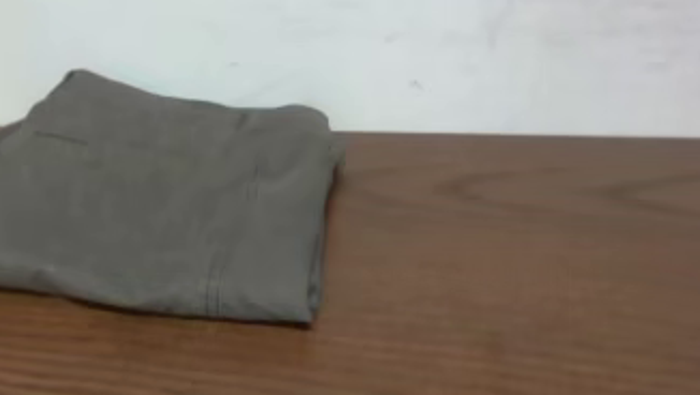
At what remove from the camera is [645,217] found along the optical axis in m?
0.508

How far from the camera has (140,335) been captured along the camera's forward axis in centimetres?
37.4

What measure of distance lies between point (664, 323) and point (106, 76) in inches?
18.38

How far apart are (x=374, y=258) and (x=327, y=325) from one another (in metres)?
0.075

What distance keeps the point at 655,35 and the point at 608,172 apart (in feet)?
0.370

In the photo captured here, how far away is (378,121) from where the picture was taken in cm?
62.0

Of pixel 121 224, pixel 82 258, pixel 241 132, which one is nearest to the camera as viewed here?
pixel 82 258

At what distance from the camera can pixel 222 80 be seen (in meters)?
0.604

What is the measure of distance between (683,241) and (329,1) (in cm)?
30.7

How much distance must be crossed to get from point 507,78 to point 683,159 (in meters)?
0.146

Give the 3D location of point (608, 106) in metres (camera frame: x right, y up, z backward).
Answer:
(0.204, 0.072, -0.612)

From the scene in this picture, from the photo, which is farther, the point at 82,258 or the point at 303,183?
the point at 303,183

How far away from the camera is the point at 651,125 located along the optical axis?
2.035ft

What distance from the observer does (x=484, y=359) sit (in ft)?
1.218

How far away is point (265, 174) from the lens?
0.480 m

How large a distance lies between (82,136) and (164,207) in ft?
0.377

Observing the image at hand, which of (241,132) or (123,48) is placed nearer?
(241,132)

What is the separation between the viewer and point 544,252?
0.464 metres

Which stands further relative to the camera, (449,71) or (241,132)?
(449,71)

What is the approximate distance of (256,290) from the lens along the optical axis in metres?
0.381

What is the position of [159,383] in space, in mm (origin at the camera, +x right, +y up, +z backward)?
(-97, -95, -342)

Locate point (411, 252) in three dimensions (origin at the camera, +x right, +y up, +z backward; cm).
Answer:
(3.7, -3.6, -46.1)

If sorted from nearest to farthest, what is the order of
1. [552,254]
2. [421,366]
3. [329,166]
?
[421,366], [552,254], [329,166]
